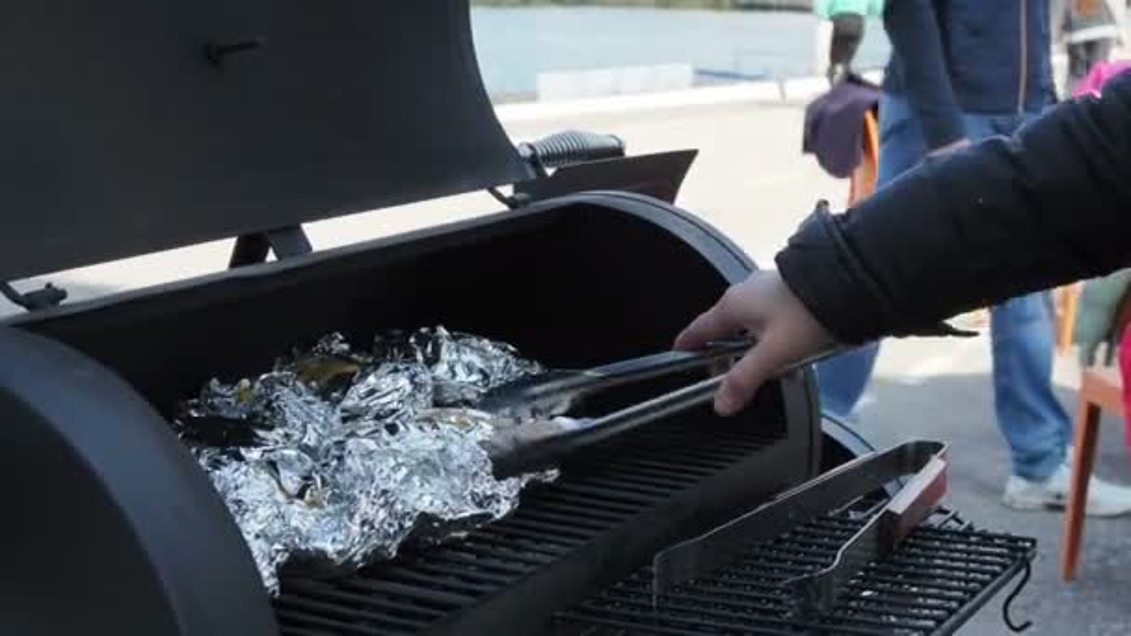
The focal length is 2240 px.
From the camera, how far is the jeans in meters?
4.2m.
What's the camera depth reading for the metal tongs seen at (592, 382) in meters?
2.2m.
Measure the jeans seen at (1007, 326) to the metal tongs seen at (592, 382), straight line. Use meters.
2.1m.
